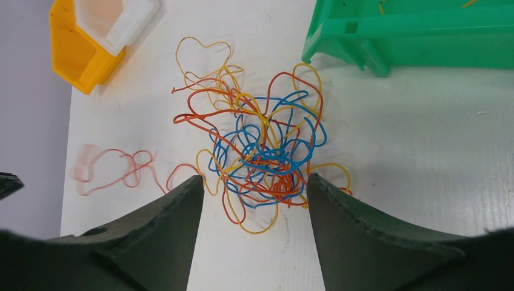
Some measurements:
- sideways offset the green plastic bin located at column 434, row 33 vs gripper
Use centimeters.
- Close to 8.2 centimeters to the right.
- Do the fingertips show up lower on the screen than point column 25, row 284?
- No.
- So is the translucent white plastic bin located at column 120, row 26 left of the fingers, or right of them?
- Left, that's it.
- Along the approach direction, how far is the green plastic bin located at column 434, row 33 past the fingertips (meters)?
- Approx. 0.034 meters.
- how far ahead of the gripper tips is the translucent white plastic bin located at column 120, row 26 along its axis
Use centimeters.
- 32.1 centimeters forward.
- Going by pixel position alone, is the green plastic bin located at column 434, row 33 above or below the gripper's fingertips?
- In the image, the green plastic bin located at column 434, row 33 is above the gripper's fingertips.
